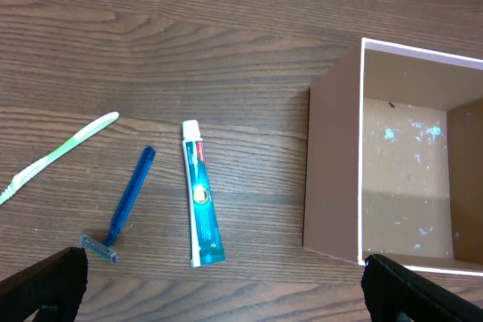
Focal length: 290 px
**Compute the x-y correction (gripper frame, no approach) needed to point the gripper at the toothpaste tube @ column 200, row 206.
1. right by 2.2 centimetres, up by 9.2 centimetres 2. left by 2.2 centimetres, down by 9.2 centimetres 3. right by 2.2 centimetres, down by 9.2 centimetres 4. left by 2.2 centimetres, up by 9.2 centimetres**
2.

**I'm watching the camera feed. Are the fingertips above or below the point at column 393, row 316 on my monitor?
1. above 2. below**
1.

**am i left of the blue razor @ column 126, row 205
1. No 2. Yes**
1.

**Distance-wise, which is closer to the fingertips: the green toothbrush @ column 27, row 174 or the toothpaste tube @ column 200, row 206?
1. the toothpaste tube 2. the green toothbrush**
1.

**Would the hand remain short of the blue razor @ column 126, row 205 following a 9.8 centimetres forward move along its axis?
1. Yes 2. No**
1.

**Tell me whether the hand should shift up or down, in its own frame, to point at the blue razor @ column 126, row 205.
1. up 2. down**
2.

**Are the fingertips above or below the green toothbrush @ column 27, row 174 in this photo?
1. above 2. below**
2.

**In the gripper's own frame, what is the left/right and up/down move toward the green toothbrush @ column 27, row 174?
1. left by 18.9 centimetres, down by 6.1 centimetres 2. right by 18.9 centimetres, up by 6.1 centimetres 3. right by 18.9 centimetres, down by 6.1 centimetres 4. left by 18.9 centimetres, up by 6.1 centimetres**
1.

